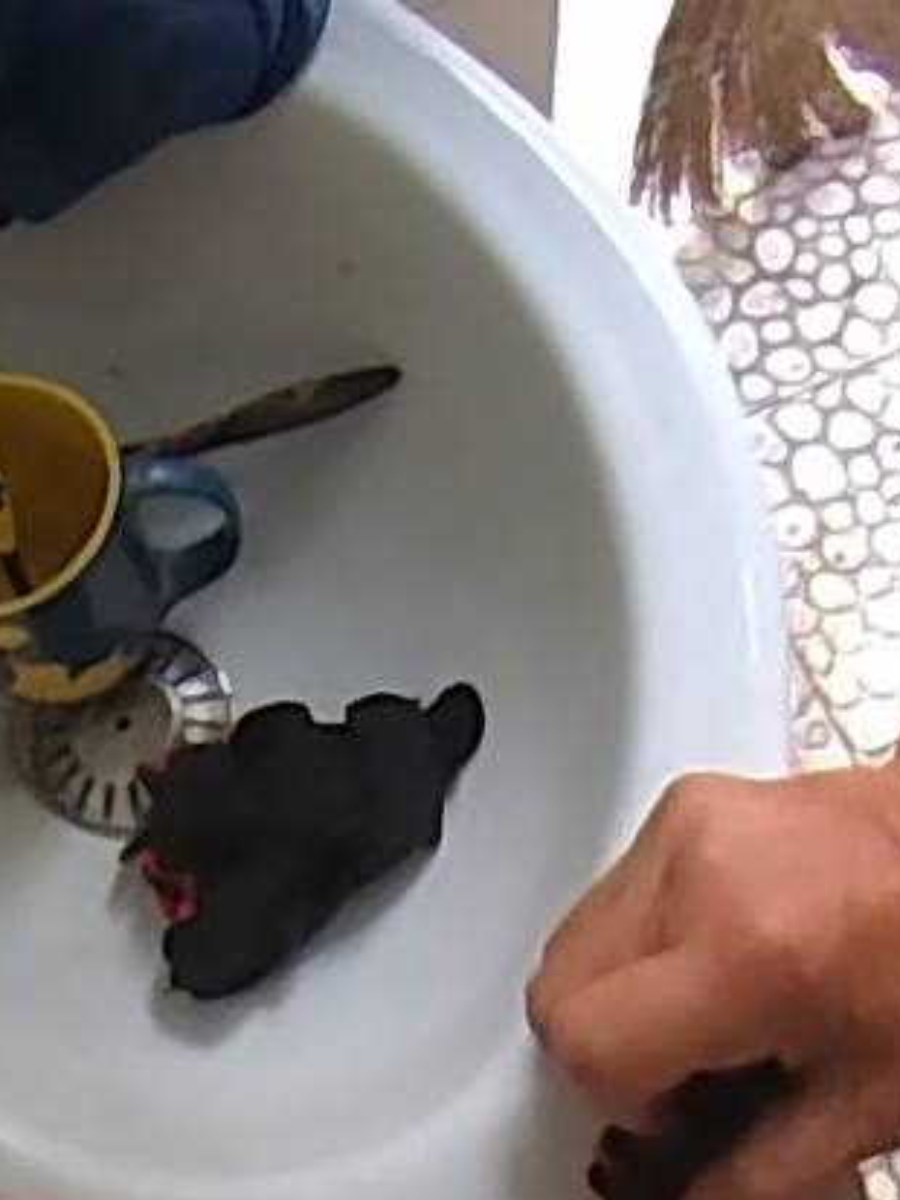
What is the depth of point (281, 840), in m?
0.590
